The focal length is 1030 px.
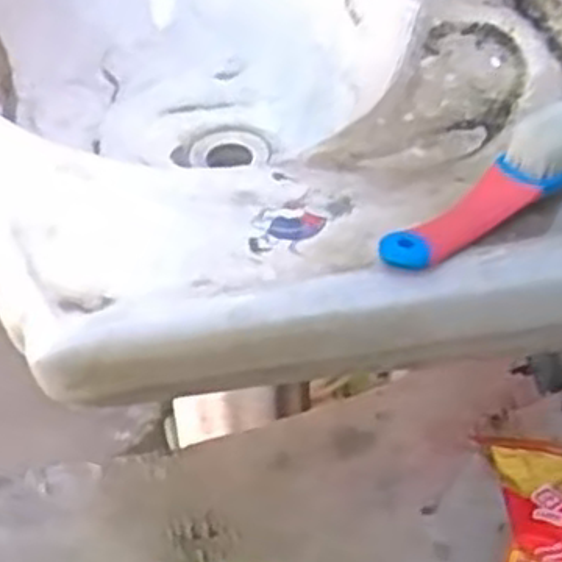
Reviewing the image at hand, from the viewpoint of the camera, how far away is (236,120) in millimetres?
796

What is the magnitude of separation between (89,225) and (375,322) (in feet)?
0.458

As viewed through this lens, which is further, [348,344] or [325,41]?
[325,41]

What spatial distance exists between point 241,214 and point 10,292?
11.4cm

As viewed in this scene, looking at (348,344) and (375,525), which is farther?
(375,525)

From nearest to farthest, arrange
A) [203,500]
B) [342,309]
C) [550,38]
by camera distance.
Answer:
[342,309] → [550,38] → [203,500]

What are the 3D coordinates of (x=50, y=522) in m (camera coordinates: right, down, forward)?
(-0.151, 0.158, 0.668)

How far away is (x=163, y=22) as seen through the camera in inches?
32.26

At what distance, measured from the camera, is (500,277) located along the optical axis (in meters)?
0.471

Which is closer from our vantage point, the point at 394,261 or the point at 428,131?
the point at 394,261

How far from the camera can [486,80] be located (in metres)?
0.582

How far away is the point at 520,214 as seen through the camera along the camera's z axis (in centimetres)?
48.4

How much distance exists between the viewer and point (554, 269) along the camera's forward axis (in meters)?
0.473

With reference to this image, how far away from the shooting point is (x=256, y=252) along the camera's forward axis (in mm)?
480

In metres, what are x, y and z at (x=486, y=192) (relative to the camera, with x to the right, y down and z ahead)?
(0.096, -0.041, 0.489)

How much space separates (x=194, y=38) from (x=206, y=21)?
21 millimetres

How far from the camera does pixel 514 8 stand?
628 millimetres

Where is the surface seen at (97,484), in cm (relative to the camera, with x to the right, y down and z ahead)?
(-12.5, 13.8, 69.3)

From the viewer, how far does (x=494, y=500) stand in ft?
2.064

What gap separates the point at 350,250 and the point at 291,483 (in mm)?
251

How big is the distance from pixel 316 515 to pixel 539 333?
9.03 inches

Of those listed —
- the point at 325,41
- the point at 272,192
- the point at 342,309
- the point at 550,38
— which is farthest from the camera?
the point at 325,41

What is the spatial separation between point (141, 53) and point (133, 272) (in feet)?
1.279
